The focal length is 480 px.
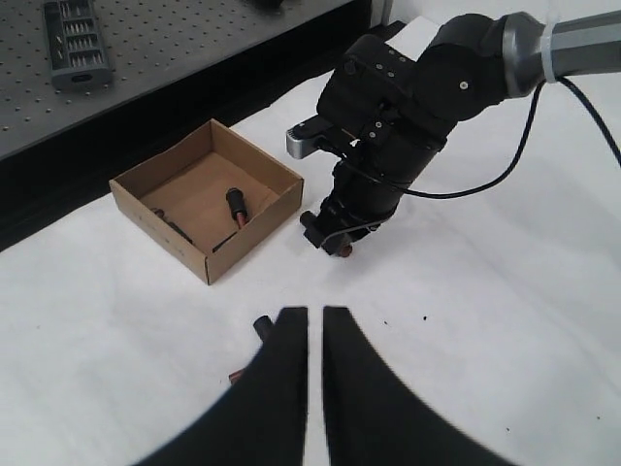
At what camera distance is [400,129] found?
1.237 ft

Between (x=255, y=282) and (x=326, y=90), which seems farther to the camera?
(x=255, y=282)

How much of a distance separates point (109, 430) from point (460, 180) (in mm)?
472

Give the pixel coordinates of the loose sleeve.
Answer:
(263, 329)

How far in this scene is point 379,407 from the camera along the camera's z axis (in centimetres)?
7.4

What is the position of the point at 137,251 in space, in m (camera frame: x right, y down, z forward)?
(-0.183, 0.042, 0.506)

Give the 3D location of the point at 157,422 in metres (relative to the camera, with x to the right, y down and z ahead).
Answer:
(-0.128, 0.176, 0.404)

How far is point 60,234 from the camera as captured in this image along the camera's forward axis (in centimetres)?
51.1

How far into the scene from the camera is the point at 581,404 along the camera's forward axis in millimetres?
445

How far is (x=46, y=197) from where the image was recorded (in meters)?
0.552

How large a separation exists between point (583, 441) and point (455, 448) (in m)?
0.457

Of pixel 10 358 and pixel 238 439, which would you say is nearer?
pixel 238 439

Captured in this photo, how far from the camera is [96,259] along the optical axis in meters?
0.496

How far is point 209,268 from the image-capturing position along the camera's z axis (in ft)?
1.536

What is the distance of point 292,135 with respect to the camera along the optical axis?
0.408m

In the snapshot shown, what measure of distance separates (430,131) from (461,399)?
0.807ft

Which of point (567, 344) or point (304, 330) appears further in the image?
point (567, 344)

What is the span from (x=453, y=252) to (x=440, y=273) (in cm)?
3.5
